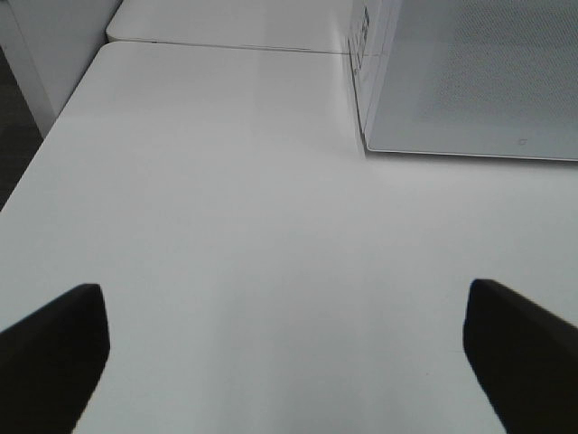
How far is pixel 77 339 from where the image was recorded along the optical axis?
10.4 centimetres

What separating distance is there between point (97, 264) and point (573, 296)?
0.437 m

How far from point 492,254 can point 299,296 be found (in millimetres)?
193

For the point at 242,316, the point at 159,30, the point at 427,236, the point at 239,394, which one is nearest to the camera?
the point at 239,394

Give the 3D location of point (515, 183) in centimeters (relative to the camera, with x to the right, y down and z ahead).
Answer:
(25.2, -1.5, 49.8)

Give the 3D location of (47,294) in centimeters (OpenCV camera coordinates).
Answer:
(-21.3, 8.6, 39.9)

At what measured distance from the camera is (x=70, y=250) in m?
0.432

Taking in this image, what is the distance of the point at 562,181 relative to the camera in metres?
0.502

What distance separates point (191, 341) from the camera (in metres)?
0.372

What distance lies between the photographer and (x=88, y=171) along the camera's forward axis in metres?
0.506

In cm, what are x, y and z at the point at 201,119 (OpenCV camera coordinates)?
(-11.0, -9.9, 57.2)

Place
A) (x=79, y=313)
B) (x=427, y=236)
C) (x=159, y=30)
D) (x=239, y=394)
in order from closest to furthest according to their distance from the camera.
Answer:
(x=79, y=313), (x=239, y=394), (x=427, y=236), (x=159, y=30)

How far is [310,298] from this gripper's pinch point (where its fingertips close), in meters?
0.287

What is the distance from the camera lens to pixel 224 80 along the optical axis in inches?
24.86

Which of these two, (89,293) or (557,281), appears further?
(557,281)

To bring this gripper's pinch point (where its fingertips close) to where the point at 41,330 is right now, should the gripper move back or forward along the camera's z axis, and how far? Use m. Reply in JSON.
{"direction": "back", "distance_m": 0.030}

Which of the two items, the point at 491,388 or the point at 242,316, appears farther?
the point at 242,316

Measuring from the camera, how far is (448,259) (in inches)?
16.97

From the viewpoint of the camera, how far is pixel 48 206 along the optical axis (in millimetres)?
469

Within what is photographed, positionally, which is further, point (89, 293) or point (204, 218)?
point (204, 218)

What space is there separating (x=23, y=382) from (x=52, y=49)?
568 mm

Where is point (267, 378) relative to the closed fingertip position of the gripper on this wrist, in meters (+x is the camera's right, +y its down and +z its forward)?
(-0.015, 0.110, 0.231)

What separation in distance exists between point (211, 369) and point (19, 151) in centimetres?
138.5

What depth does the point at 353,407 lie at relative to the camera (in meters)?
0.339

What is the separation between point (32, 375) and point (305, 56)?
0.643 metres

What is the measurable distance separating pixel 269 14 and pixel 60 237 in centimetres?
51.3

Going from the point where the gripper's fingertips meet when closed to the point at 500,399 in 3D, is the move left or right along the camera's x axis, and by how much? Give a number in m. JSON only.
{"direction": "right", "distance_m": 0.050}
